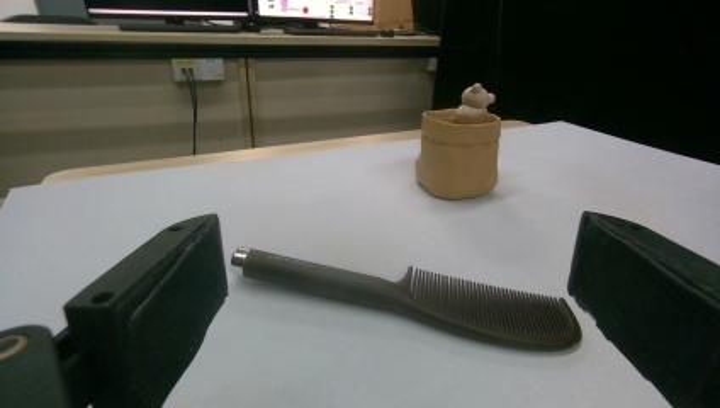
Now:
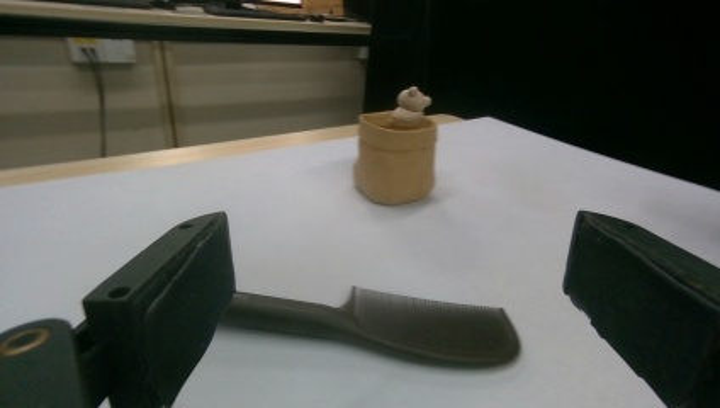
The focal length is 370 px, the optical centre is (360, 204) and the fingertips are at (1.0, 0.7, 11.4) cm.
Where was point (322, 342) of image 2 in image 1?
[378, 313]
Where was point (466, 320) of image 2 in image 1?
[522, 305]
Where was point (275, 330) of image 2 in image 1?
[334, 297]
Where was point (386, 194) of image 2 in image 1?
[447, 189]
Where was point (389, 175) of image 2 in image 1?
[451, 170]
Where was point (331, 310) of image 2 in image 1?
[389, 284]
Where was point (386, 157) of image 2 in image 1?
[447, 151]
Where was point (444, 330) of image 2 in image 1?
[499, 312]
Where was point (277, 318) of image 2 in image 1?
[336, 285]
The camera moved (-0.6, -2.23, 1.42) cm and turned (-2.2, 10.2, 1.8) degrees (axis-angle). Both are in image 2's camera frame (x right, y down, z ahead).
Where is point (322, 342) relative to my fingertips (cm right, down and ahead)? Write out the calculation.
In image 1: (378, 313)
Lens distortion: small
Corrected for the turn = (378, 313) rotated by (2.2, -10.2, -1.8) degrees = (315, 299)
Parallax in y = 299 - 342 = -43 px
Pixels from centre = 299 - 204 = 95 px
Depth = (focal length * move down - pixels from centre * move ahead) / parallax = (370 * (-2.23) - 95 * 1.42) / (-43) = (-825.1 - 134.9) / (-43) = -960 / (-43) = 22.3 cm
Right of the camera = (x - centre x) * depth / focal length = (322 - 360) * 22.3 / 370 = -2.3 cm
Down from the camera = (y - centre y) * depth / focal length = (342 - 204) * 22.3 / 370 = 8.3 cm
Offset = (right, down, depth) - fingertips = (-2.3, 8.3, 22.3) - (1.0, 0.7, 11.4) = (-3.3, 7.6, 10.9) cm
Between the fingers? no
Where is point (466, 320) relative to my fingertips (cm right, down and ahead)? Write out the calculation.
In image 1: (522, 305)
Lens distortion: small
Corrected for the turn = (522, 305) rotated by (2.2, -10.2, -1.8) degrees = (450, 281)
Parallax in y = 281 - 320 = -39 px
Pixels from centre = 281 - 204 = 77 px
Depth = (focal length * move down - pixels from centre * move ahead) / parallax = (370 * (-2.23) - 77 * 1.42) / (-39) = (-825.1 - 109.34) / (-39) = -934.44 / (-39) = 24.0 cm
Right of the camera = (x - centre x) * depth / focal length = (466 - 360) * 24.0 / 370 = 6.9 cm
Down from the camera = (y - centre y) * depth / focal length = (320 - 204) * 24.0 / 370 = 7.5 cm
Offset = (right, down, depth) - fingertips = (6.9, 7.5, 24.0) - (1.0, 0.7, 11.4) = (5.9, 6.8, 12.6) cm
Between the fingers? no
